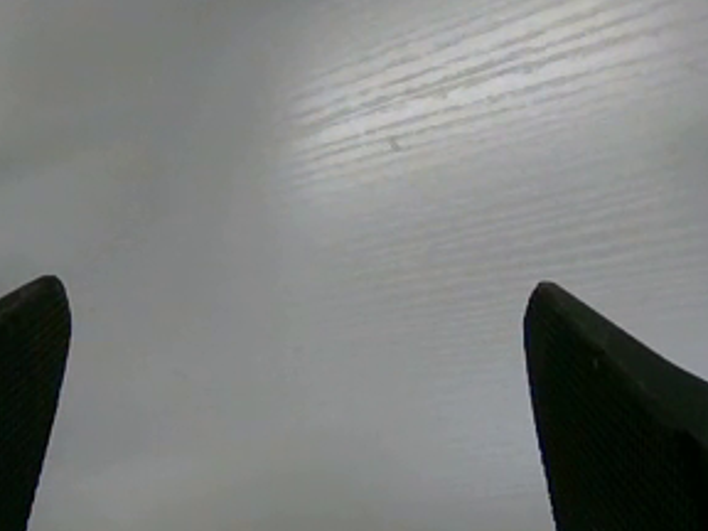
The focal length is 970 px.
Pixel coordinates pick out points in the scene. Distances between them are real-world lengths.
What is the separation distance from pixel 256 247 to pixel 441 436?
0.10m

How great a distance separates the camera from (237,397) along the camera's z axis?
1.357ft

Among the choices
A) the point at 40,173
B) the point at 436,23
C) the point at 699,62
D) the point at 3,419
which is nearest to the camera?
the point at 3,419

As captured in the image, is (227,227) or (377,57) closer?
(377,57)

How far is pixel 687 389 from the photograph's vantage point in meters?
0.10

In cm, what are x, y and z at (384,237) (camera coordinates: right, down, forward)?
(1.1, -1.1, 36.1)

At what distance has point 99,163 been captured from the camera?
0.42m

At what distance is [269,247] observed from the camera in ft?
1.27

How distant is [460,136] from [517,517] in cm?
14.1

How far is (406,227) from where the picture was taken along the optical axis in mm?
356

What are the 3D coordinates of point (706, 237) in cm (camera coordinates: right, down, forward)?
(11.1, -0.9, 30.7)

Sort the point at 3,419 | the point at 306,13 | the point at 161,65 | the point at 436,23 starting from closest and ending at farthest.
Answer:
the point at 3,419
the point at 436,23
the point at 306,13
the point at 161,65

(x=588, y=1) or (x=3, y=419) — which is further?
(x=588, y=1)

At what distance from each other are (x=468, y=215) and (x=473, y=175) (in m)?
0.01

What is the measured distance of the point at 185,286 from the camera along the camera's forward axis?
0.41 m

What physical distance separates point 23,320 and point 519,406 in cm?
25.0

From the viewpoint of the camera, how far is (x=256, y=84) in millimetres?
373

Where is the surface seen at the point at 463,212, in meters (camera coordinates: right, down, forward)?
(0.039, -0.019, 0.345)

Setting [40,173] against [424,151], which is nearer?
[424,151]

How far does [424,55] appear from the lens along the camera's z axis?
337 mm

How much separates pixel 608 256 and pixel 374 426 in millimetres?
117

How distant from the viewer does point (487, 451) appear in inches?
14.25

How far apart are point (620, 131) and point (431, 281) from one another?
0.09 meters
